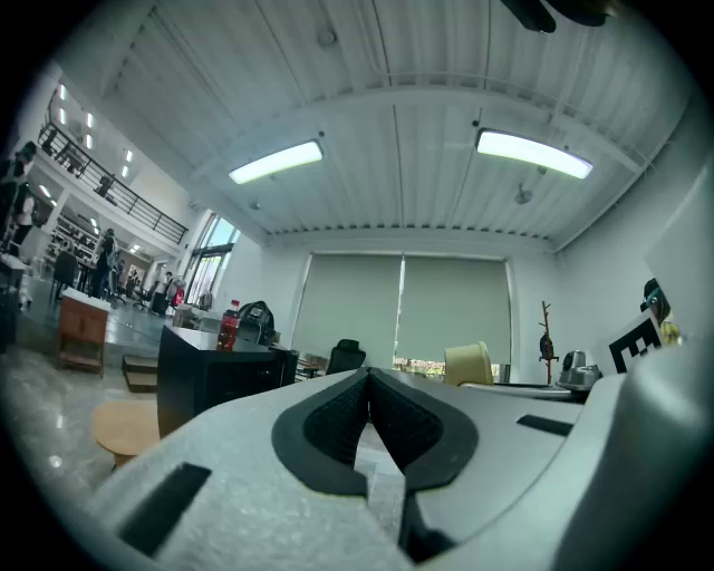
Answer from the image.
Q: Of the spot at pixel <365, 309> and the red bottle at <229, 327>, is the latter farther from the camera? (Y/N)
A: N.
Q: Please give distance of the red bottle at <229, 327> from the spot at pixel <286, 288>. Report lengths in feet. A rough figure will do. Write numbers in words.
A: Eight feet.
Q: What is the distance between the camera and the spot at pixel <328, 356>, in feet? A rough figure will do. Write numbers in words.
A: Eight feet.
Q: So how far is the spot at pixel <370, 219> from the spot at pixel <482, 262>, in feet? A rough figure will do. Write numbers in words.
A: Six feet.
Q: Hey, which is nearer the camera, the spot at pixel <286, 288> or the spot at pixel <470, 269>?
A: The spot at pixel <470, 269>.
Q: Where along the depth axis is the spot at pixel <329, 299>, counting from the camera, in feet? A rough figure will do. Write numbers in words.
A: Nine feet.
